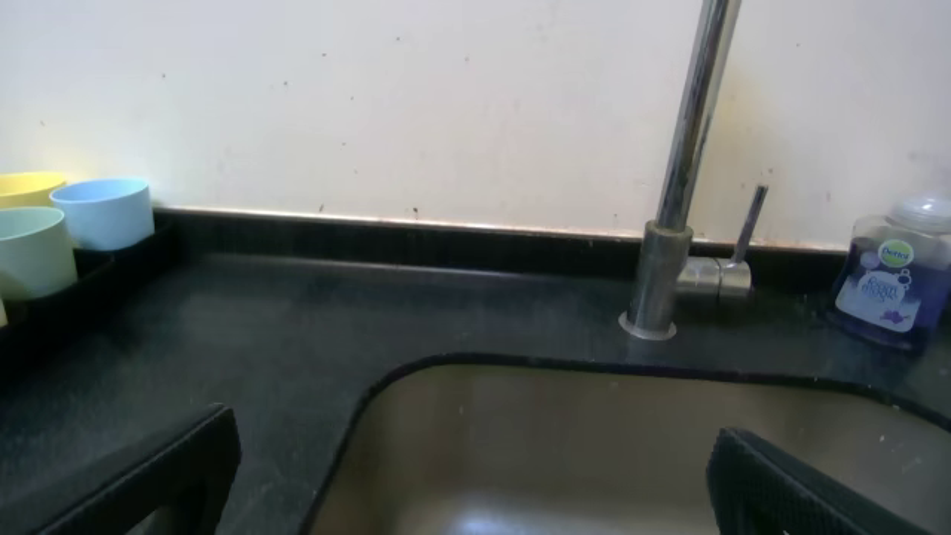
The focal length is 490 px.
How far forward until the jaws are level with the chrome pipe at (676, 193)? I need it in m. ~0.264 m.
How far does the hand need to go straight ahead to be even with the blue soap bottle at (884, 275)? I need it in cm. ~25.9 cm.
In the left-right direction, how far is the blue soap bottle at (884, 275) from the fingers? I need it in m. 0.298 m to the right.
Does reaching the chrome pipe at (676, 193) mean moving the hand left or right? Right.
